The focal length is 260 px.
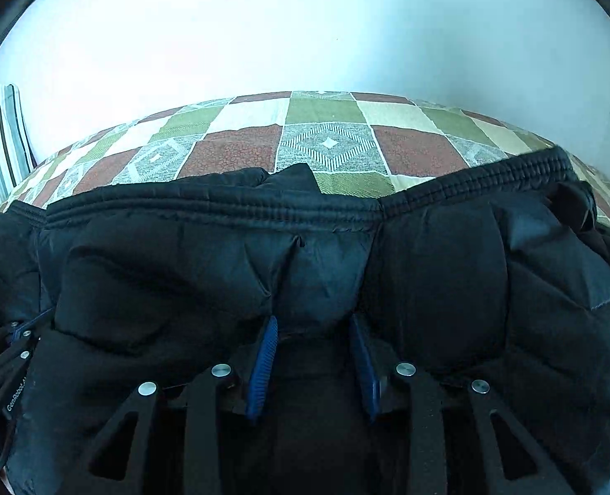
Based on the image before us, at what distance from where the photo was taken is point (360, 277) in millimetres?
120

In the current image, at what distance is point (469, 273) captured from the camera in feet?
0.289

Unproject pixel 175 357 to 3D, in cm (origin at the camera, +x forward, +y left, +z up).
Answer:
(9.6, 5.9, -4.8)

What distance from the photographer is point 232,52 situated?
0.358 metres

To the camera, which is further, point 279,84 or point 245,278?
point 279,84

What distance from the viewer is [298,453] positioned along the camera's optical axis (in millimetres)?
70

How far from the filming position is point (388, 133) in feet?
0.831

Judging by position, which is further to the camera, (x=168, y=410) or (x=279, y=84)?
(x=279, y=84)

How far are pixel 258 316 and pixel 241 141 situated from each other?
0.203 metres

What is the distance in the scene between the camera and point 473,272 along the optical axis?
0.286ft

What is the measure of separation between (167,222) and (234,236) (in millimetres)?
36

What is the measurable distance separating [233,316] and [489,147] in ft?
1.165

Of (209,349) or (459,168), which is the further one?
(459,168)

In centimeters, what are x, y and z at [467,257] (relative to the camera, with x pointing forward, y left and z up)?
(9.0, -6.7, -0.3)

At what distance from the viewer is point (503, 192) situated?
3.57 inches

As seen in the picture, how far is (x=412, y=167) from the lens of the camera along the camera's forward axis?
0.206m

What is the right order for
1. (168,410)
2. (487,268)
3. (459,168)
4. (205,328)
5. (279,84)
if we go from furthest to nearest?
1. (279,84)
2. (459,168)
3. (205,328)
4. (487,268)
5. (168,410)

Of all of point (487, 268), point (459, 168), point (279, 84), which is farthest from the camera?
point (279, 84)

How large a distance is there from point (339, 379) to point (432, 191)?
98 mm

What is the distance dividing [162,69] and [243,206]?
0.510 meters

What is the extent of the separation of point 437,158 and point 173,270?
0.803 feet

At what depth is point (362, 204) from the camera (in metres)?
0.124

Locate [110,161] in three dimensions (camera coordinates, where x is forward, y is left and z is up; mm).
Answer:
(268, 276, 125)
